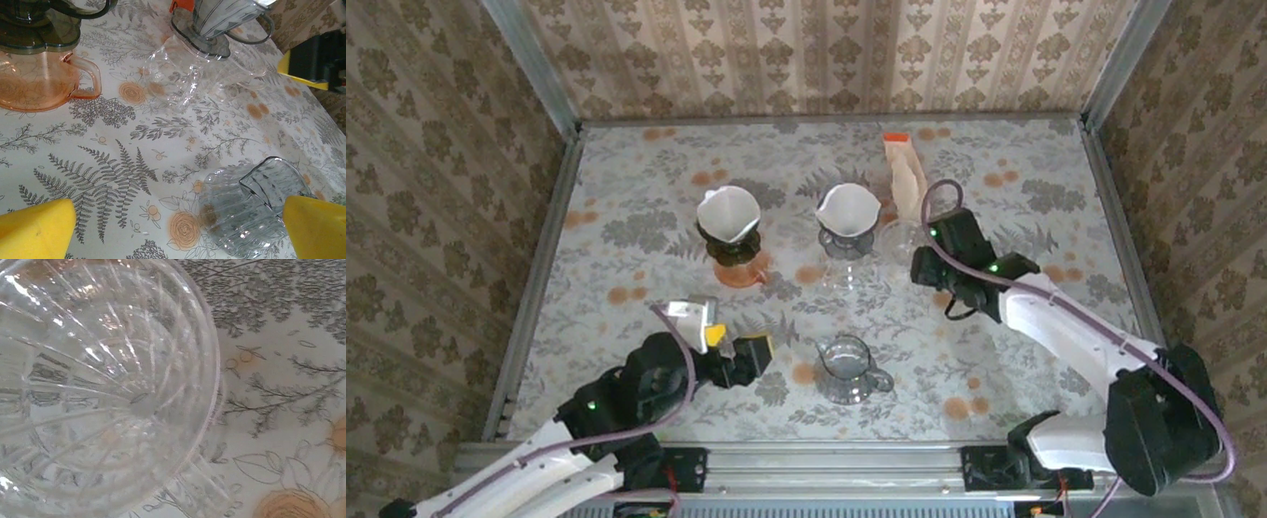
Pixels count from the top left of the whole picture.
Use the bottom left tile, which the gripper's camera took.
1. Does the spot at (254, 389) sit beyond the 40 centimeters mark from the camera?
no
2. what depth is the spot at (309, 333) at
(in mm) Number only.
193
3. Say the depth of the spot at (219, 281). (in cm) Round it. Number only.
21
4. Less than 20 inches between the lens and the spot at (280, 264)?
yes
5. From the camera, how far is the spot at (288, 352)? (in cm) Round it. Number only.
19
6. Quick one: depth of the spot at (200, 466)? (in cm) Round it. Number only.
19
